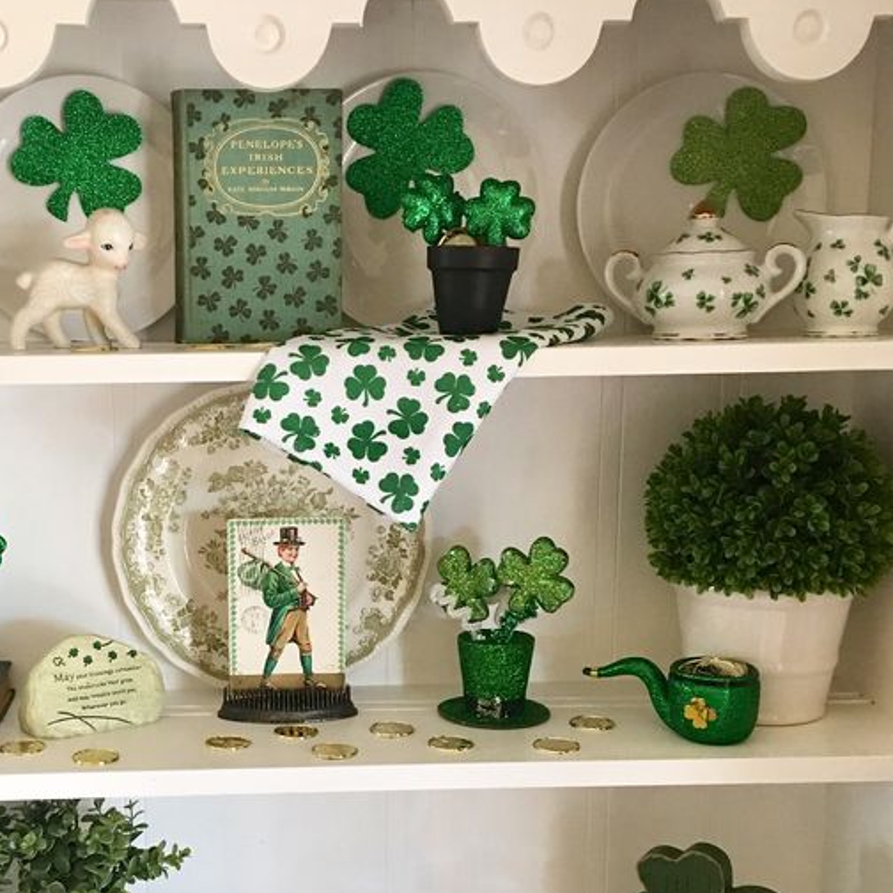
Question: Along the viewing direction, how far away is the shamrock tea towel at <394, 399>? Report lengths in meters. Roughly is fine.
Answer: 1.57 meters

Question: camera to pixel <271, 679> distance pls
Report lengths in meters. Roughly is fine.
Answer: 1.71 meters

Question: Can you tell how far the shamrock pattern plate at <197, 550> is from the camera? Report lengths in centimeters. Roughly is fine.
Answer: 177 centimeters

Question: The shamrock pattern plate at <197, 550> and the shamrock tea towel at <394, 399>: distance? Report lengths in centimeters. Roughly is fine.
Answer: 26 centimeters

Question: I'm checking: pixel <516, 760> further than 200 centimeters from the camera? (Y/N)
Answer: N

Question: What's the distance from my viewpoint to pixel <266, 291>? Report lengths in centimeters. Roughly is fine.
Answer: 164 centimeters

